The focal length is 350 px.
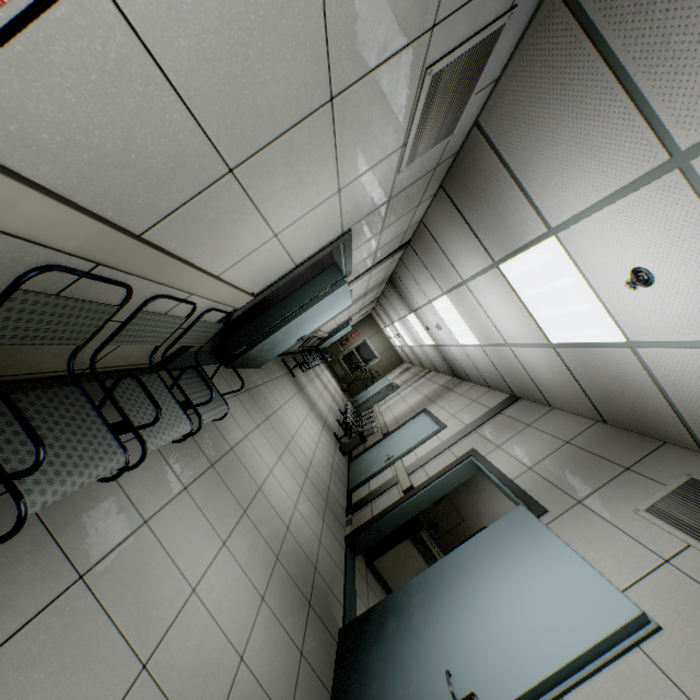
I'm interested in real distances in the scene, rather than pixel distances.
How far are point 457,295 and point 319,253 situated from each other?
2.75 m

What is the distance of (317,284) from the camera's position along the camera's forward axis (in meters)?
4.69

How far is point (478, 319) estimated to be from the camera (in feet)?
16.2

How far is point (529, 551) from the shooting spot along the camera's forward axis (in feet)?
8.51

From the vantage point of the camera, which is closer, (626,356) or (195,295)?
(195,295)

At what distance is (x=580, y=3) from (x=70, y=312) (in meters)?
2.54

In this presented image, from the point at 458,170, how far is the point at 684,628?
339 centimetres

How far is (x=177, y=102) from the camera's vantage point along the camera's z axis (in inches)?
38.8

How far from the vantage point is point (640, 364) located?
260 cm

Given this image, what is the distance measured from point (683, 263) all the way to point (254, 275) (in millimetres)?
2571

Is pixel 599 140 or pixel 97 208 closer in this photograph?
pixel 97 208

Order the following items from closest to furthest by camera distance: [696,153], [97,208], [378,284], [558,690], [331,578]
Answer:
[97,208] → [696,153] → [558,690] → [331,578] → [378,284]

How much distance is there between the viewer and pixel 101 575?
66.1 inches

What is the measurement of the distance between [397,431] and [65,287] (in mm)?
7107

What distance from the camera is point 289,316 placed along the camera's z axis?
4.72m

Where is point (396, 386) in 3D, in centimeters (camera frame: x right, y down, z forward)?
(169, 134, 1276)

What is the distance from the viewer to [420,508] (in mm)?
4719

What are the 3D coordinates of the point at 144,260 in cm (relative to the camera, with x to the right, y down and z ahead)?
(-86, -38, 147)

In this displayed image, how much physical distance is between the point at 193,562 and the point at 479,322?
14.1 ft

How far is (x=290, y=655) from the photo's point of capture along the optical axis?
248 centimetres

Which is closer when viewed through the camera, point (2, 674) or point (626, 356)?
point (2, 674)

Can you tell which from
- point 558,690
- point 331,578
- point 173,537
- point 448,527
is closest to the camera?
point 558,690

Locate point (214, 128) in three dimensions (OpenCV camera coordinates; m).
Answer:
(-0.44, -0.73, 1.15)
